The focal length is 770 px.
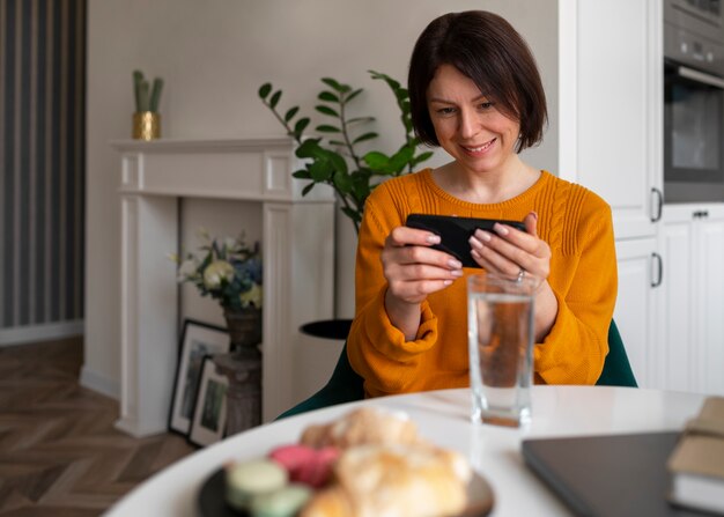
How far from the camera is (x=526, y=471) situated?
0.67 m

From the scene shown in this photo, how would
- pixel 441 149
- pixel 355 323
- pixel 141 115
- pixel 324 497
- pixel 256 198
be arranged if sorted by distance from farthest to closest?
pixel 141 115 → pixel 256 198 → pixel 441 149 → pixel 355 323 → pixel 324 497

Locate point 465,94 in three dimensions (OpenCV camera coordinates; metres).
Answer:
(0.18, -0.28, 1.33)

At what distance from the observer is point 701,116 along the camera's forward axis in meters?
2.74

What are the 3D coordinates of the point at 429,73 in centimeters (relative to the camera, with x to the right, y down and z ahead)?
(12, -33, 137)

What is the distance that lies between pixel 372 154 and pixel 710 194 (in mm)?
1457

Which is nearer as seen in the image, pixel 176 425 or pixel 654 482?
pixel 654 482

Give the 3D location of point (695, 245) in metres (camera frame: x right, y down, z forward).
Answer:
(1.20, -0.05, 2.78)

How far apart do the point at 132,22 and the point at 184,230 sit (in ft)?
3.37

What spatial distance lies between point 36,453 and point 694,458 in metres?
2.91

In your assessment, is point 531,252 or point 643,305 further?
point 643,305

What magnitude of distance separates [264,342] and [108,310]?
1519 millimetres

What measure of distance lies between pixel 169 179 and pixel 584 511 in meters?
2.85

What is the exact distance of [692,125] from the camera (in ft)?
8.90

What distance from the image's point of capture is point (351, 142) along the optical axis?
2.60 meters

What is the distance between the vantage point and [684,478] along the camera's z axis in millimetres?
558

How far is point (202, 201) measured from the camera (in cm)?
335

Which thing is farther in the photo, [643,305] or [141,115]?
[141,115]

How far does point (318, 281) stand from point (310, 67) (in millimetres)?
766

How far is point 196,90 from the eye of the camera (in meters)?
3.27

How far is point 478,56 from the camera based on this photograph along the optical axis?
1.31 meters

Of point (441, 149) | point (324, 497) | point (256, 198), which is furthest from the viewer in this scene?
point (256, 198)

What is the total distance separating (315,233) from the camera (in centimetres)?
262
